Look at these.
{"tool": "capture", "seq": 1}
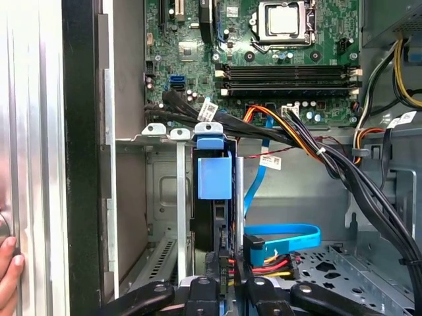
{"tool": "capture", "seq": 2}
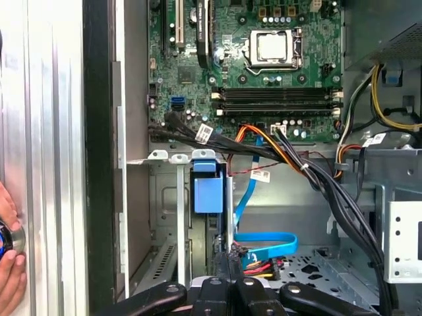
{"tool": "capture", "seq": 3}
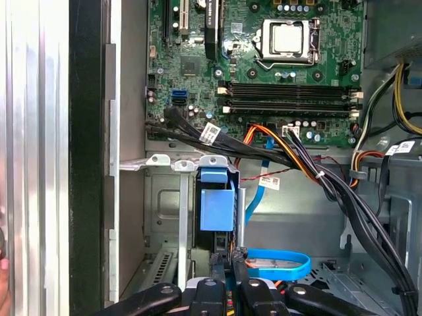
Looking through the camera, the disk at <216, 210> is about 164 millimeters away.
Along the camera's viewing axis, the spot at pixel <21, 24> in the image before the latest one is 352 millimeters out.
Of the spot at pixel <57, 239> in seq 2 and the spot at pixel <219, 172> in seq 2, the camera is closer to the spot at pixel <219, 172> in seq 2.
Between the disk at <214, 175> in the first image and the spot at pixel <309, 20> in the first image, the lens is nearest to the disk at <214, 175> in the first image.
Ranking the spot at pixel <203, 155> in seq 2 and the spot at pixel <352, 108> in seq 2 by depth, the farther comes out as the spot at pixel <352, 108> in seq 2.
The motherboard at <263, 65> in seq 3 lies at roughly 293 millimeters from the camera.
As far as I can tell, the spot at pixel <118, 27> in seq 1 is 222 millimeters from the camera.
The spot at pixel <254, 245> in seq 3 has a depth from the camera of 325 millimeters.
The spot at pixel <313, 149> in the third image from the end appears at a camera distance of 244 millimeters.
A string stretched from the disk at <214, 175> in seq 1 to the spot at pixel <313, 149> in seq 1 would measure 125 millimeters.
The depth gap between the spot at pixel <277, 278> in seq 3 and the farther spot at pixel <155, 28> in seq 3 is 131 millimeters.
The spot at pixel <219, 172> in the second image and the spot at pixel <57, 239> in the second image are 292 millimeters apart.
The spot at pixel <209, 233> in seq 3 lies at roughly 169 millimeters from the camera.
